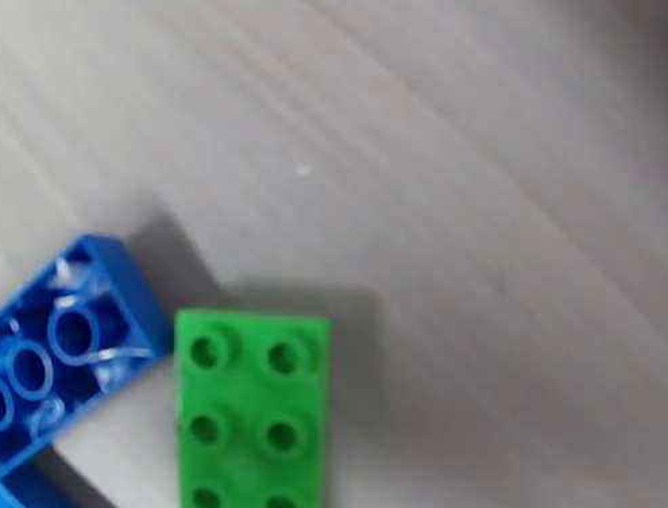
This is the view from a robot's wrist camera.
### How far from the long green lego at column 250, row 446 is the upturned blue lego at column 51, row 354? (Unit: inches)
2.0 inches

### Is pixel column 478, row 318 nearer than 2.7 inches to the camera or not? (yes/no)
No

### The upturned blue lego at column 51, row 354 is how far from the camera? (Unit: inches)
4.6 inches

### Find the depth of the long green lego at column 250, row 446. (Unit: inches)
4.4 inches

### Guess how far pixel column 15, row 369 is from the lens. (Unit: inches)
4.6 inches

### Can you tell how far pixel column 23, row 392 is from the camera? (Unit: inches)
4.5 inches

